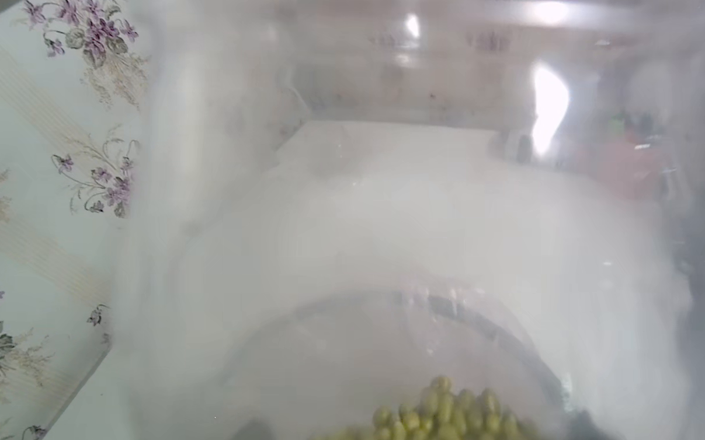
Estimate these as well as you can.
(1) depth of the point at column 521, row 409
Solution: Around 3.4 in
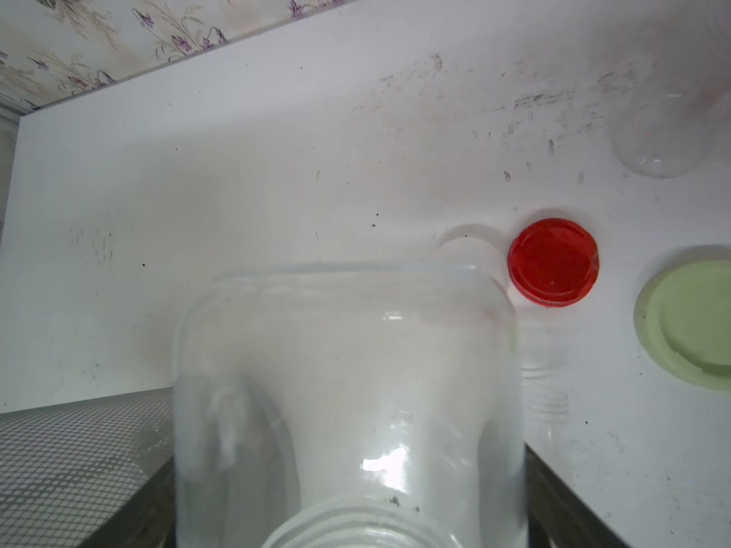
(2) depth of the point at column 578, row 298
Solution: Around 9.2 in
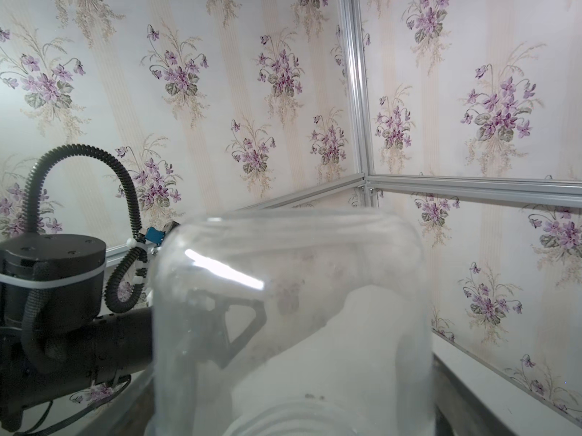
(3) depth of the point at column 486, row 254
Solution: Around 20.0 in
